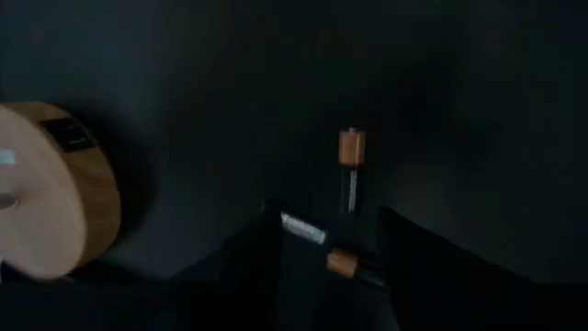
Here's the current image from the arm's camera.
Distance of point 65,28 from camera < 4 in? no
Would you say point 507,256 or point 149,60 is farther from the camera? point 149,60
For point 190,108 and point 549,162, whose distance to the camera is larger? point 190,108
